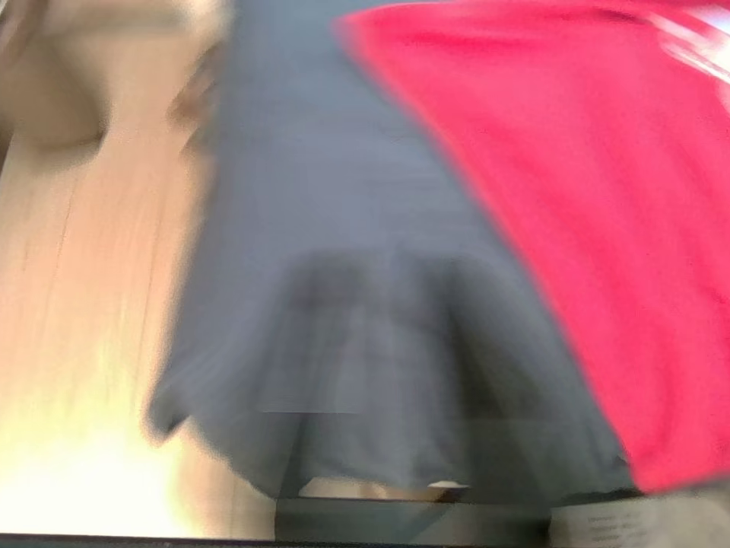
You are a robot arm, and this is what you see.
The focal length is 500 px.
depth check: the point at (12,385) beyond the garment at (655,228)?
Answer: yes
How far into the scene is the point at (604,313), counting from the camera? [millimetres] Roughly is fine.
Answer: 315mm
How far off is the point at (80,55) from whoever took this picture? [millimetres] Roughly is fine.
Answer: 1148mm
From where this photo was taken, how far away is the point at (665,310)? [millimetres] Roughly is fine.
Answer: 312mm
